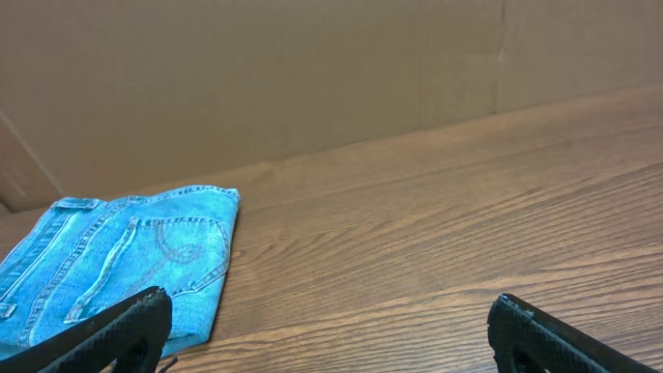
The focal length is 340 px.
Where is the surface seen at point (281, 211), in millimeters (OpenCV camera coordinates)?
(-70, 34, 461)

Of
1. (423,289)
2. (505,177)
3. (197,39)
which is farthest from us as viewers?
(197,39)

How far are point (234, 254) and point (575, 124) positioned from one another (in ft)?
1.828

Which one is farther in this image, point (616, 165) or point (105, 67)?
point (105, 67)

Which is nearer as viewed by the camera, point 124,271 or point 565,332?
point 565,332

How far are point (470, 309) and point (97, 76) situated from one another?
591 mm

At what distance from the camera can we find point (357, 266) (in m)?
0.346

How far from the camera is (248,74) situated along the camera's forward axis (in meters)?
0.536

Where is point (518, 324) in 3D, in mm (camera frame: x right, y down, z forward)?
(45, 34, 81)

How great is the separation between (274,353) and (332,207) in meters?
0.212

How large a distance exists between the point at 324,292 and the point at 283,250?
87 millimetres

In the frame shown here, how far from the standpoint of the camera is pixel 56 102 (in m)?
0.520

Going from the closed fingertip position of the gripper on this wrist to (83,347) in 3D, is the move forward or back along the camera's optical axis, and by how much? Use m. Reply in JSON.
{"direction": "back", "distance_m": 0.032}

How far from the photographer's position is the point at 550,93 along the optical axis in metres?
0.626

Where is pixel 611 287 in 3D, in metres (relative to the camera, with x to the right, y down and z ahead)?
(0.232, 0.083, 0.276)

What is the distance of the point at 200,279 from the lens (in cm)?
32.8

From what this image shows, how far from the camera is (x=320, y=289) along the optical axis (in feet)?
1.075

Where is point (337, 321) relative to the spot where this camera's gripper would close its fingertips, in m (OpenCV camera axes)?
(0.005, 0.083, 0.197)

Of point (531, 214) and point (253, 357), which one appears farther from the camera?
point (531, 214)

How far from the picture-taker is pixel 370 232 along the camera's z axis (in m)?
0.391

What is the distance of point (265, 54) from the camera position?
1.724ft

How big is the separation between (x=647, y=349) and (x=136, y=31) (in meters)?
0.658

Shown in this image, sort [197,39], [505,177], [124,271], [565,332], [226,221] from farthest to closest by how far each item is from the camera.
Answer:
1. [197,39]
2. [505,177]
3. [226,221]
4. [124,271]
5. [565,332]

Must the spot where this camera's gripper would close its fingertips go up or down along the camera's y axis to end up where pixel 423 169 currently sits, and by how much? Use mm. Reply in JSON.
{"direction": "up", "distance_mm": 60}

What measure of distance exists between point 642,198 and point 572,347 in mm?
417

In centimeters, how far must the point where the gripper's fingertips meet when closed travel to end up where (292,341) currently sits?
21.4

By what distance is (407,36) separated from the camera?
0.542 metres
